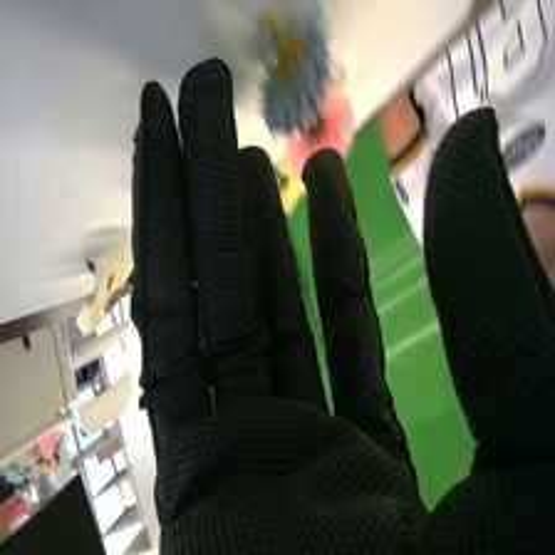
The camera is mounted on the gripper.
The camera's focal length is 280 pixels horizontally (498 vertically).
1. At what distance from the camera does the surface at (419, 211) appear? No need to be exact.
73 cm
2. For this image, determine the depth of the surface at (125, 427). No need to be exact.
299 cm
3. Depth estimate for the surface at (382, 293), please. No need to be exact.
119 cm
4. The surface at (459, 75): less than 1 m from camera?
yes
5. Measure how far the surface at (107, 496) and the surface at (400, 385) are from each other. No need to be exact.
339 cm
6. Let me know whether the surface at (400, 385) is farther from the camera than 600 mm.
yes
